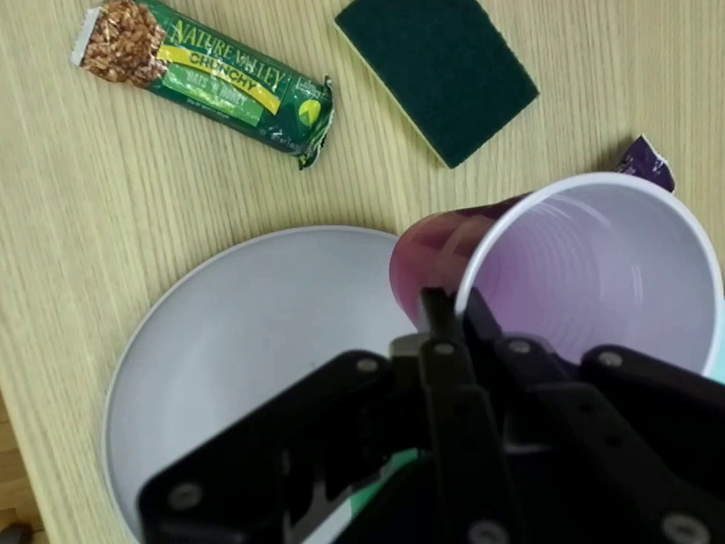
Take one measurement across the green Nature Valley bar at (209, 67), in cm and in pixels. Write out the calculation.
Physical span ≈ 4.1 cm
Edge pixels: (191, 109), (224, 36)
Apparent span = √((224 − 191)² + (109 − 36)²) = 80 px
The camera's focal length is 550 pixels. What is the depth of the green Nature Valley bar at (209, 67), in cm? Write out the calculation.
Depth = focal length × physical span / apparent span = 550 × 4.1 / 80 = 28.2 cm
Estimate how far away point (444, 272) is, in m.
0.182
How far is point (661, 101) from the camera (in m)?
0.361
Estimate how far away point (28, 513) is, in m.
1.100
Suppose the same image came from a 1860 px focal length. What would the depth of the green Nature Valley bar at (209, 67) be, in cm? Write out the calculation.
Depth = focal length × physical span / apparent span = 1860 × 4.1 / 80 = 95.3 cm
